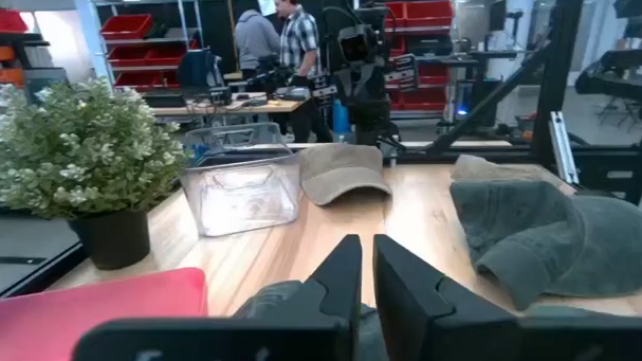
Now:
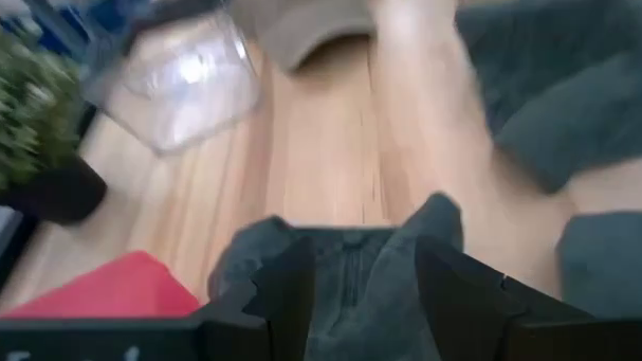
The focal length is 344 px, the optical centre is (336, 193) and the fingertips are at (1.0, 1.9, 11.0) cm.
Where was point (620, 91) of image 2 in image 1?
[562, 240]
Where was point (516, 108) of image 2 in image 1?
[491, 246]
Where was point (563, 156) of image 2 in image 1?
[526, 279]
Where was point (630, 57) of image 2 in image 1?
[565, 224]
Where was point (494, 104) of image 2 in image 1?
[476, 247]
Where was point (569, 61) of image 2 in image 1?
[526, 225]
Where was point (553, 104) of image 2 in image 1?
[518, 241]
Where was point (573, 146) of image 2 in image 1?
[534, 272]
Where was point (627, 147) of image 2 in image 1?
[572, 286]
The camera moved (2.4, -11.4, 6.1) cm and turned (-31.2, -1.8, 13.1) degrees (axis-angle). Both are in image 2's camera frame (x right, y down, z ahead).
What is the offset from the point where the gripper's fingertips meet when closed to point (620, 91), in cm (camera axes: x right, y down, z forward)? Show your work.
In image 1: (562, 240)
Lens distortion: small
With the camera's turn undone = (562, 240) rotated by (31.2, 1.8, -13.1) degrees = (590, -21)
Disparity in y = -21 - 91 = -112 px
Pixels from centre = -21 - 193 = -214 px
Depth = (focal length × move down - pixels from centre × move ahead) / disparity = (344 × (-11.4) - (-214) × 6.1) / (-112) = (-3921.6 - (-1305.4)) / (-112) = -2616.2 / (-112) = 23.4 cm
Right of the camera ≈ 19.7 cm
Down from the camera ≈ -7.0 cm
From the fingertips = (right, down, depth) - fingertips = (19.7, -7.0, 23.4) - (1.0, 1.9, 11.0) = (18.7, -8.9, 12.4) cm
Would the fingertips close on that exact spot? no
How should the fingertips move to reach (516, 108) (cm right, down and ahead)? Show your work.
In image 1: (491, 246)
Lens distortion: small
With the camera's turn undone = (491, 246) rotated by (31.2, 1.8, -13.1) degrees = (506, 7)
Disparity in y = 7 - 108 = -101 px
Pixels from centre = 7 - 193 = -186 px
Depth = (focal length × move down - pixels from centre × move ahead) / disparity = (344 × (-11.4) - (-186) × 6.1) / (-101) = (-3921.6 - (-1134.6)) / (-101) = -2787 / (-101) = 27.6 cm
Right of the camera ≈ 14.7 cm
Down from the camera ≈ -6.9 cm
From the fingertips = (right, down, depth) - fingertips = (14.7, -6.9, 27.6) - (1.0, 1.9, 11.0) = (13.7, -8.8, 16.6) cm
Would the fingertips close on that exact spot? no
